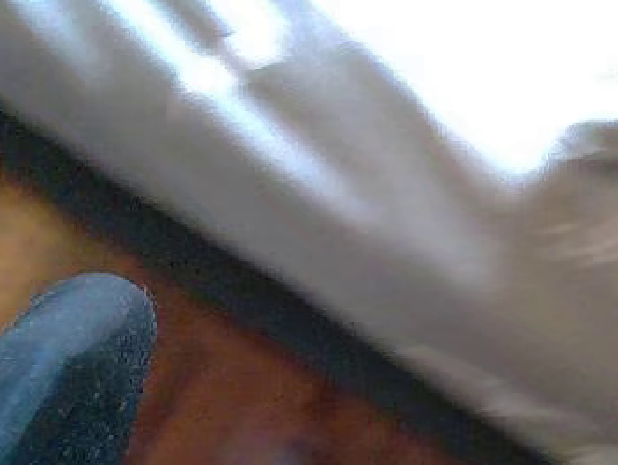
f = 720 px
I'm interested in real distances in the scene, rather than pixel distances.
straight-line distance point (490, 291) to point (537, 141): 52 mm
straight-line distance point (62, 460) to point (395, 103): 173 mm
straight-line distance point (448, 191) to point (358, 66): 49 mm
